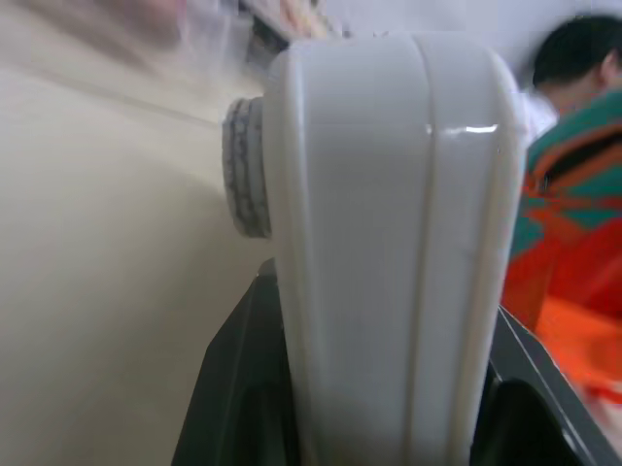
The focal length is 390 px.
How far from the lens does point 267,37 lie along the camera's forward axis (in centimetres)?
44.1

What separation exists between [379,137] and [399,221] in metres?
0.013

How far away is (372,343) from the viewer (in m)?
0.057

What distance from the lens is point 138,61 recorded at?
273mm

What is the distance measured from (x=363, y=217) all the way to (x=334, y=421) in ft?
0.103

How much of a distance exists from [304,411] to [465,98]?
0.173 ft

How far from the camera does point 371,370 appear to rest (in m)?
0.057

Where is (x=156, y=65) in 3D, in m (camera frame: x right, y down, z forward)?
(-0.115, -0.127, 0.284)

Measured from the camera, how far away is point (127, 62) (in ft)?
0.868

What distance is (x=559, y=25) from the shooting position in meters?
0.922

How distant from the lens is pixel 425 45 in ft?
0.194

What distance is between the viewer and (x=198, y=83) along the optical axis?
30.1 centimetres

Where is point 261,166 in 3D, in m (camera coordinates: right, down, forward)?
(-0.008, -0.011, 0.061)

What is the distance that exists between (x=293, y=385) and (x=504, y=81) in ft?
0.185

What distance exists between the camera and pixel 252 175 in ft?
0.202

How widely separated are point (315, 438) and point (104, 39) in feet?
0.994

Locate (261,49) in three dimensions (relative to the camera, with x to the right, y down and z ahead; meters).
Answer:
(-0.056, -0.211, 0.434)
